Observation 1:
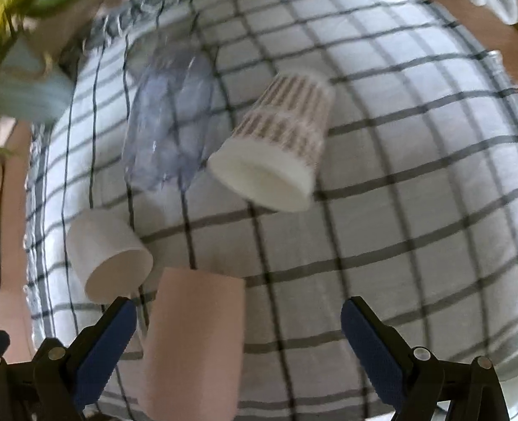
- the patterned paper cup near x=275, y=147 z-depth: 14.2 cm
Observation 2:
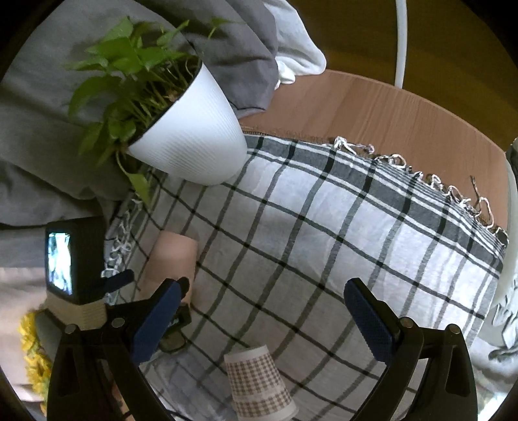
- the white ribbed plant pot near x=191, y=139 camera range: 18.9 cm
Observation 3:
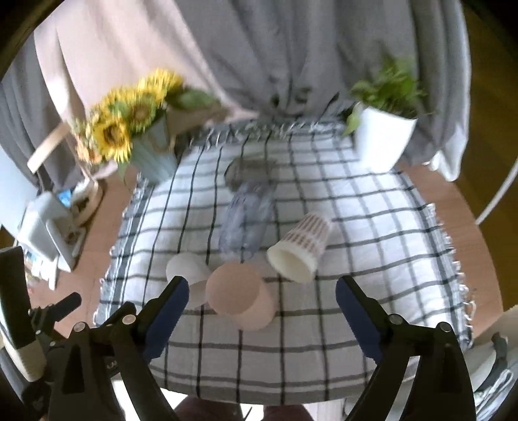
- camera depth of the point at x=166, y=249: 34.7 cm
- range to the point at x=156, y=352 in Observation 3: 6.7 cm
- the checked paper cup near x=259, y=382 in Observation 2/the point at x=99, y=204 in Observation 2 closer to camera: The checked paper cup near x=259, y=382 in Observation 2
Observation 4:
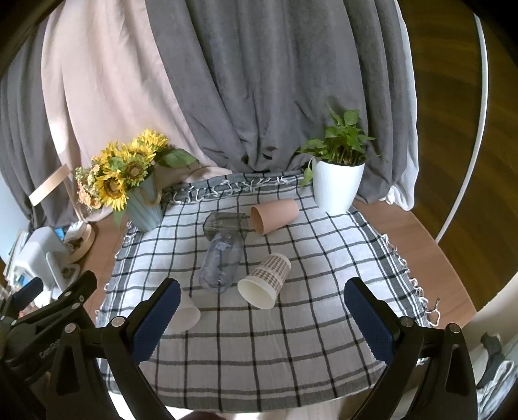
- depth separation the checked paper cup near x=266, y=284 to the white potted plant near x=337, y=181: 13.8 cm
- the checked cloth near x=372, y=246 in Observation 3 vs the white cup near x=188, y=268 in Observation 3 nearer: The white cup
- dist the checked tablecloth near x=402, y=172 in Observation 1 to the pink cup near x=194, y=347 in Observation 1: 19.7 cm
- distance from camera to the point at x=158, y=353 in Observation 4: 27.0 cm
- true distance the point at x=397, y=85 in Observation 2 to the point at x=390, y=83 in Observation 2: 1.4 cm
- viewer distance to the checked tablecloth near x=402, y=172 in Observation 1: 18.5 cm
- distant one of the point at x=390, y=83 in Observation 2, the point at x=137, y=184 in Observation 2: The point at x=390, y=83 in Observation 2
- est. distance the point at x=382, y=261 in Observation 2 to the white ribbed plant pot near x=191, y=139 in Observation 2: 24.5 cm
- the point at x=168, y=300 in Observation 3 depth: 8.6 cm
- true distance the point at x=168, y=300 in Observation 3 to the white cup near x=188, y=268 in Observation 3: 18.0 cm
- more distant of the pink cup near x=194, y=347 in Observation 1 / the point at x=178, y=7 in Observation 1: The point at x=178, y=7 in Observation 1
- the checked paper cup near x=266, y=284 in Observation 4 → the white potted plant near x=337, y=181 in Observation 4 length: 29.9 cm
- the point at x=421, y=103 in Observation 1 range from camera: 19.1 cm
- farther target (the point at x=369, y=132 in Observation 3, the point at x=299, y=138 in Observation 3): The point at x=299, y=138 in Observation 3
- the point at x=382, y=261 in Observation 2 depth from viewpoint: 18.8 cm
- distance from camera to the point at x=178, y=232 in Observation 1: 21.8 cm
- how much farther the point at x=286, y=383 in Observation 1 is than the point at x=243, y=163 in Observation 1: 2.2 cm
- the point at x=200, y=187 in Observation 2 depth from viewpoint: 30.8 cm
